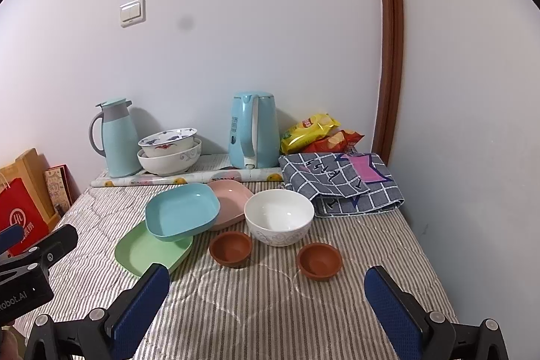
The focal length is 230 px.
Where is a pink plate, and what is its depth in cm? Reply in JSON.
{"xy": [232, 194], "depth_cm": 53.1}
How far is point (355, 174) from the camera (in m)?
0.517
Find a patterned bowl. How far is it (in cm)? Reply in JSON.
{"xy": [280, 216], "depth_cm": 44.4}
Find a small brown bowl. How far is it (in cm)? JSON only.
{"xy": [319, 261], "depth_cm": 36.9}
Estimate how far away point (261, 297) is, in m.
0.321
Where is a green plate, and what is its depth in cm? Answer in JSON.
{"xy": [139, 249], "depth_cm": 38.9}
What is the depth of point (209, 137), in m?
0.716
